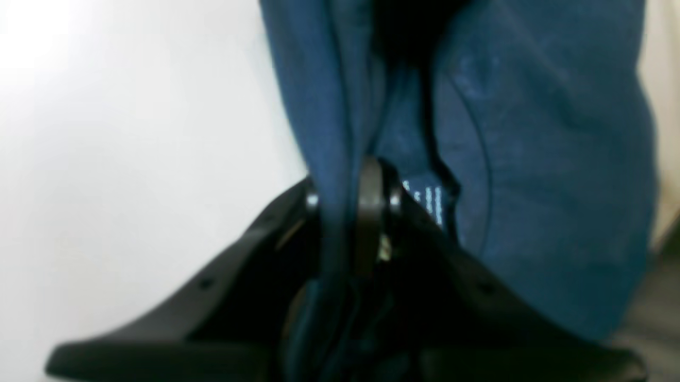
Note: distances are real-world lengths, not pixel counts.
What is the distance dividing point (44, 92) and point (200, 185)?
44 mm

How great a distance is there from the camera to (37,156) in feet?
0.248

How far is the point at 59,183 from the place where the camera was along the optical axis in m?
0.078

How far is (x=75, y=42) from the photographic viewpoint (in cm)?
7.4

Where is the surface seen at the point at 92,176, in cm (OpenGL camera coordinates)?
(-7.2, 0.5, -8.1)

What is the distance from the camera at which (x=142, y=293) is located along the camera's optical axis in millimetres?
92

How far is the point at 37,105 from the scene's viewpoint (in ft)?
0.240

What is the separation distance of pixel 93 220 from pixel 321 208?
6.7 centimetres

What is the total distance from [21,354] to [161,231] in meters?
0.053

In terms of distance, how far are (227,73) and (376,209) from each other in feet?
0.208

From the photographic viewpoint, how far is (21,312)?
3.17 inches

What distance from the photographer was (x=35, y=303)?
0.267 feet

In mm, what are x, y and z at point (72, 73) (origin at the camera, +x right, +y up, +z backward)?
(-72, 32, -75)

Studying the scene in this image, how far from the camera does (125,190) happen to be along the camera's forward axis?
0.278 ft
